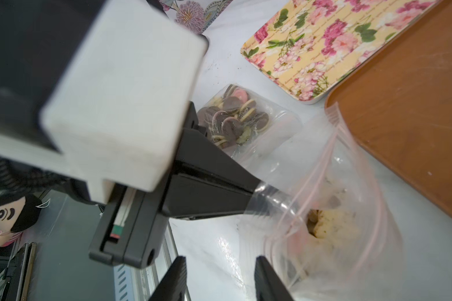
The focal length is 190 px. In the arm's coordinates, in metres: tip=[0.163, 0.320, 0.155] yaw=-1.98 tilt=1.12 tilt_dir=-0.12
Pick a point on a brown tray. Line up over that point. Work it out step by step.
Brown tray: at (420, 101)
Where the gripper would land: (291, 283)
Offset right in the picture ≈ 0.162 m
Offset up in the picture ≈ 0.149 m
Picture right, in the arm's axes = (cos(yaw), sin(yaw)) = (cos(-1.98), sin(-1.98)) = (-0.398, -0.917)
Picture up, in the arm's axes = (-sin(yaw), cos(yaw)) = (0.917, -0.398)
Move = offset right · picture right + offset up · picture up = 0.162 · (-0.398, -0.917) + 0.149 · (0.917, -0.398) = (0.072, -0.208) m
Goal = tip + move = (0.163, 0.320) + (0.072, -0.208) = (0.235, 0.112) m
Distance to move = √(0.072² + (-0.208)²) = 0.220 m
Lined up to begin with (within 0.02 m)? 0.220 ≥ 0.02, so no
